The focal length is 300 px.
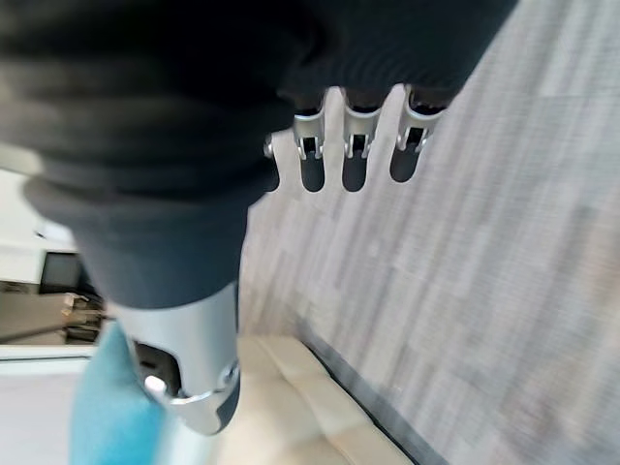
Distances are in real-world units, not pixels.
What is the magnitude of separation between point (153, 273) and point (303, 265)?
98.5 cm

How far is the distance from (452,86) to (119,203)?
83 millimetres

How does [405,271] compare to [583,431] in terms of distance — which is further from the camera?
[405,271]

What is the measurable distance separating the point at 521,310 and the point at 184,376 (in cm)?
66.8

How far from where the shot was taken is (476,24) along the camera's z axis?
6.2 cm

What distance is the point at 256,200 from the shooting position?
7.6cm

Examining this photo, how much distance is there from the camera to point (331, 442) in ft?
2.145

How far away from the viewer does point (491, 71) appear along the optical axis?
25.97 inches

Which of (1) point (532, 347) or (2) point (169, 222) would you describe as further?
(1) point (532, 347)

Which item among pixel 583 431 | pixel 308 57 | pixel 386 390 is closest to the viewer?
pixel 308 57

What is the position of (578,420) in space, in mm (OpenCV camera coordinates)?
(457, 282, 494)

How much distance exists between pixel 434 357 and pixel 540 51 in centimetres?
65.4

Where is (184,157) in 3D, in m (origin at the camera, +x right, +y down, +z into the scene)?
(-0.020, -0.016, 0.056)

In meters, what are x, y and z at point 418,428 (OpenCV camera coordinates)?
(0.272, 0.409, 0.696)

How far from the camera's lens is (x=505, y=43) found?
0.645 metres

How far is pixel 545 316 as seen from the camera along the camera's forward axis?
545 mm

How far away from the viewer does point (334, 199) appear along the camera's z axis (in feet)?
3.215

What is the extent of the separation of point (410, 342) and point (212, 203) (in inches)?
30.30

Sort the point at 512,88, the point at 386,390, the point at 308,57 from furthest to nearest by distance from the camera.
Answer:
the point at 386,390 > the point at 512,88 > the point at 308,57

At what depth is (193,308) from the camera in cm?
7.5

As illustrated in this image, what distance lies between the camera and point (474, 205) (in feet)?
2.154

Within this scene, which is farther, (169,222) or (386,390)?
(386,390)

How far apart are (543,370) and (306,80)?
686 mm
